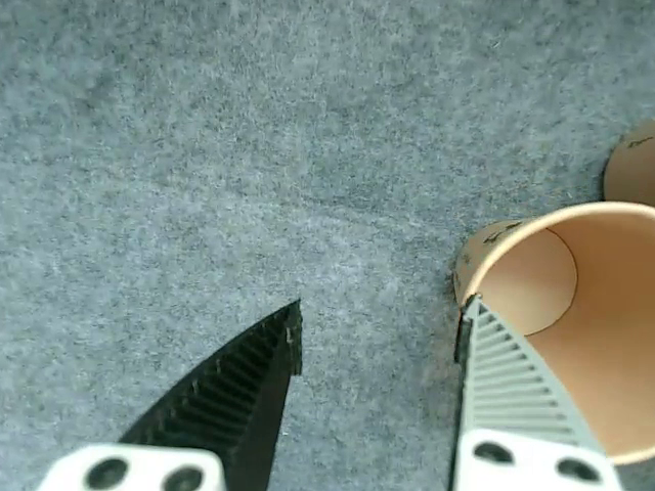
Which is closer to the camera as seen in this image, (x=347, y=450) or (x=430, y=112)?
(x=430, y=112)

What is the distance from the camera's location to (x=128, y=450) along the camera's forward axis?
0.249ft

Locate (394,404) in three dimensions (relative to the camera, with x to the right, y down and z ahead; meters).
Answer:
(0.033, 0.079, 0.230)

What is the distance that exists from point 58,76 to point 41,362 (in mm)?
144

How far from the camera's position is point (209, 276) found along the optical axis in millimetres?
225

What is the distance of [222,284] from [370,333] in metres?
0.076

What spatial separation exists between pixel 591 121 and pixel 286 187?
0.134 m

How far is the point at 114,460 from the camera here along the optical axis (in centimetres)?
7.5

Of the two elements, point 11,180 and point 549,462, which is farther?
point 11,180

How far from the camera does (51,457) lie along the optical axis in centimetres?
25.3

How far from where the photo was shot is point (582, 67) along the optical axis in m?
0.192

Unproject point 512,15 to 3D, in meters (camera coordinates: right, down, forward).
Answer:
(0.076, -0.094, 0.190)

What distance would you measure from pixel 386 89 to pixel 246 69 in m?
0.062

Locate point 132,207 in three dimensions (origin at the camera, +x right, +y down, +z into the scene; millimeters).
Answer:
(-92, -18, 219)

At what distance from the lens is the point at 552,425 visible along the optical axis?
8.2 cm

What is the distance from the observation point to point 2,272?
0.232 metres

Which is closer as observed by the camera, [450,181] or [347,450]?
[450,181]

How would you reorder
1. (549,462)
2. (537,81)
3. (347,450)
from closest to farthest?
(549,462) < (537,81) < (347,450)

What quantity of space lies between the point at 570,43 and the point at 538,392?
16.1cm

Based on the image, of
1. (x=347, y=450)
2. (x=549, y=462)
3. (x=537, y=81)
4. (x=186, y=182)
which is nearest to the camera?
(x=549, y=462)

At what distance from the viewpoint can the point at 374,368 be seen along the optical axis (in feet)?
0.751

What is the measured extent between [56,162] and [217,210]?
0.078 meters

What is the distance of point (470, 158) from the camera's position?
203 mm
